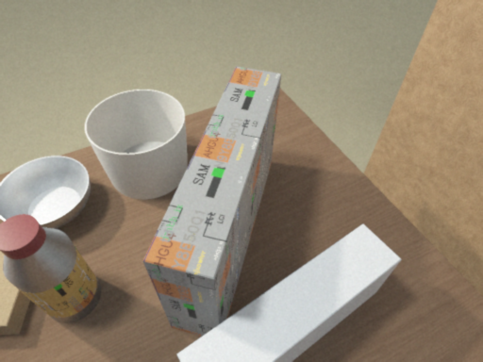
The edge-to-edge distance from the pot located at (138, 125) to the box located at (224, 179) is 46 mm.
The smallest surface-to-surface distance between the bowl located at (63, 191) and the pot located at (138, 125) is 17 mm.
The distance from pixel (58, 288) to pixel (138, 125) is 233 mm.
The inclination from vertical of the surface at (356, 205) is 90°.
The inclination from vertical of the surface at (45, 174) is 34°.
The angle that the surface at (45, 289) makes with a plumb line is 0°.
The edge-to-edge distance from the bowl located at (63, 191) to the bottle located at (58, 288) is 42 mm.
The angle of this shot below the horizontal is 51°.
